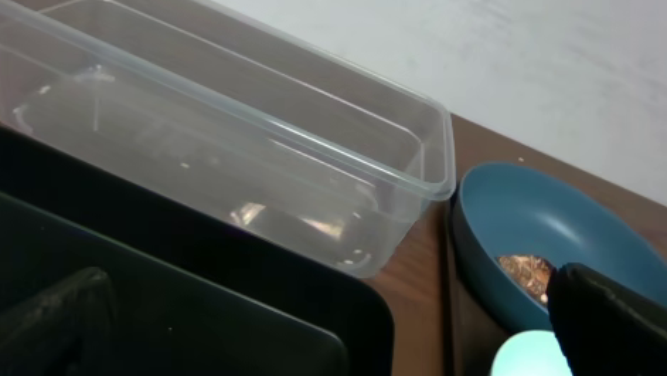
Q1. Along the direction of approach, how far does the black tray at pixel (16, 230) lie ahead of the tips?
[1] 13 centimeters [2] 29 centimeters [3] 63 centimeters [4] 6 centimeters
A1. [1]

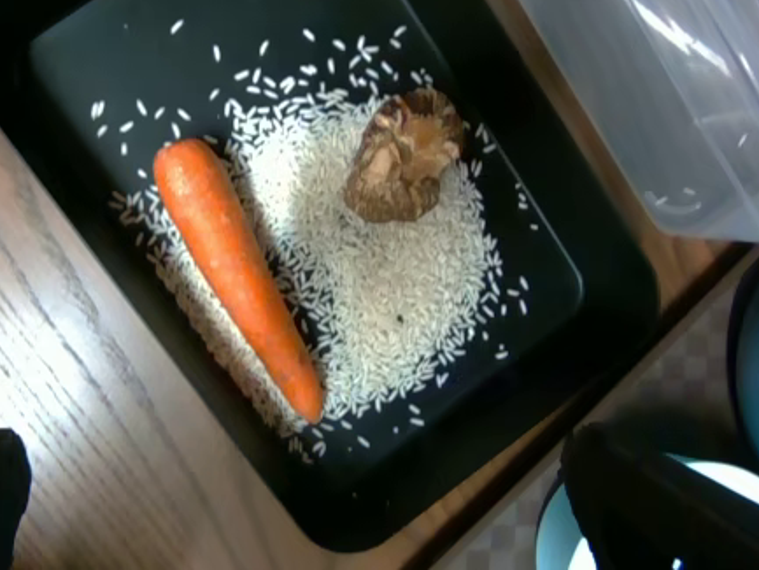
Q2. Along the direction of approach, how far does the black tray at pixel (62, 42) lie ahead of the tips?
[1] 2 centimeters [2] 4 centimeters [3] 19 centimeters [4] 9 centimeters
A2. [3]

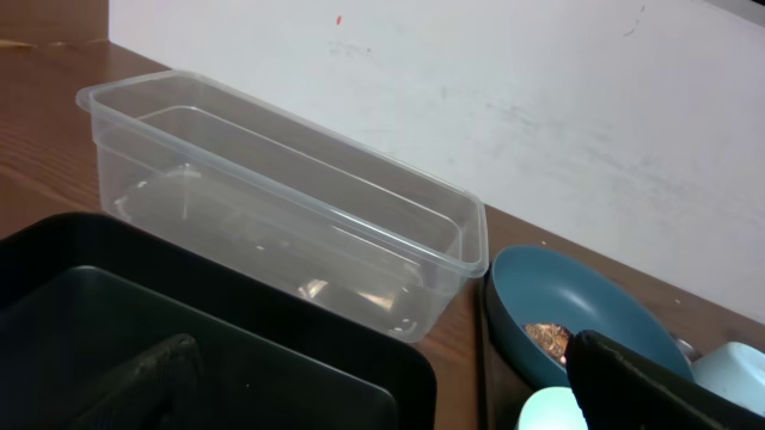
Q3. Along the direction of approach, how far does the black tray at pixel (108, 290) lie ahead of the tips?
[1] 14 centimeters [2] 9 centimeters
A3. [1]

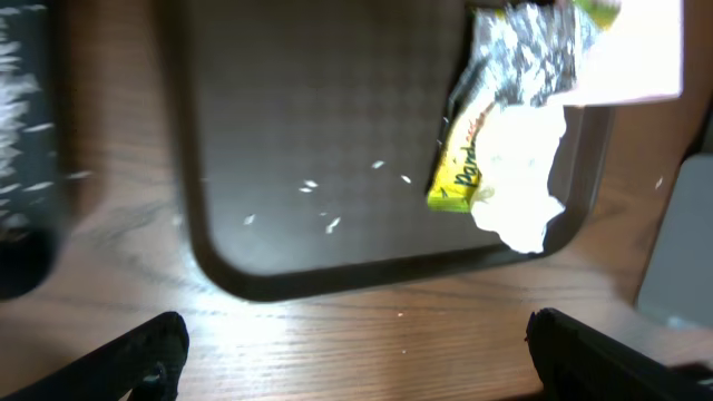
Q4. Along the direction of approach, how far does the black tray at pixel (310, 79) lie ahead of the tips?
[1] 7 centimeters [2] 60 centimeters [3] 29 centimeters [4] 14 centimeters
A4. [4]

